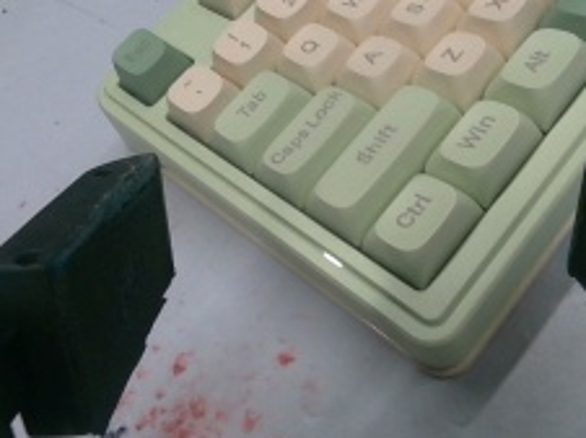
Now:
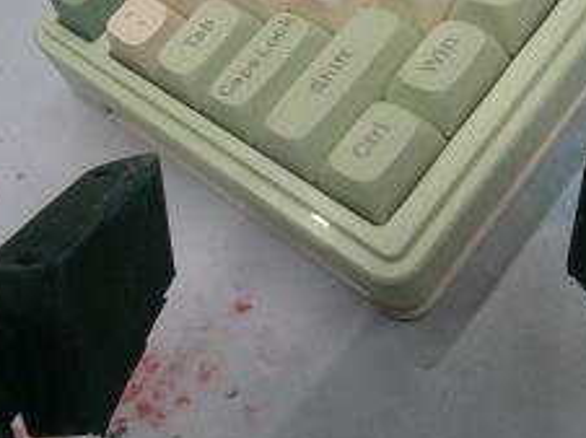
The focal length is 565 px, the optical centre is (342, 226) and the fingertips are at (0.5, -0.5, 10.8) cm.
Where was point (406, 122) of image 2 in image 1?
[446, 195]
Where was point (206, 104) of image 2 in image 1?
[258, 170]
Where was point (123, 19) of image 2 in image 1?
[182, 88]
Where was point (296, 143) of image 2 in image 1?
[343, 211]
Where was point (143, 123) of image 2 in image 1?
[198, 183]
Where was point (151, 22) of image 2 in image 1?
[208, 91]
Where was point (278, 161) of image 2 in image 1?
[325, 226]
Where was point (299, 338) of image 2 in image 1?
[341, 391]
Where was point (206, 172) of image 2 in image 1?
[254, 231]
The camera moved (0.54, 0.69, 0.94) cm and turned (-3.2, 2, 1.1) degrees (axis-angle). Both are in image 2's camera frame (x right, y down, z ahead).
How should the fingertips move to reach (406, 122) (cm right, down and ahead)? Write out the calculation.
In image 1: (446, 195)
Lens distortion: small
Corrected for the turn = (446, 195) rotated by (3.2, -2, -1.1) degrees = (425, 162)
Shift in y = 162 - 122 = 40 px
Pixels from centre = 162 - 226 = -64 px
Depth = (focal length * move down - pixels from centre * move ahead) / shift = (565 * 0.69 - (-64) * 0.94) / 40 = (389.85 - (-60.16)) / 40 = 450.01 / 40 = 11.3 cm
Right of the camera = (x - centre x) * depth / focal length = (406 - 342) * 11.3 / 565 = 1.3 cm
Down from the camera = (y - centre y) * depth / focal length = (122 - 226) * 11.3 / 565 = -2.1 cm
Offset = (right, down, depth) - fingertips = (1.3, -2.1, 11.3) - (0.5, -0.5, 10.8) = (0.8, -1.6, 0.5) cm
If I closed now, would that point be between the fingertips? maybe
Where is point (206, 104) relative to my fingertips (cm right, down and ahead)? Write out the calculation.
In image 1: (258, 170)
Lens distortion: small
Corrected for the turn = (258, 170) rotated by (3.2, -2, -1.1) degrees = (236, 139)
Shift in y = 139 - 104 = 35 px
Pixels from centre = 139 - 226 = -87 px
Depth = (focal length * move down - pixels from centre * move ahead) / shift = (565 * 0.69 - (-87) * 0.94) / 35 = (389.85 - (-81.78)) / 35 = 471.63 / 35 = 13.5 cm
Right of the camera = (x - centre x) * depth / focal length = (206 - 342) * 13.5 / 565 = -3.2 cm
Down from the camera = (y - centre y) * depth / focal length = (104 - 226) * 13.5 / 565 = -2.9 cm
Offset = (right, down, depth) - fingertips = (-3.2, -2.9, 13.5) - (0.5, -0.5, 10.8) = (-3.7, -2.4, 2.7) cm
If I closed now, would that point be between the fingertips? no
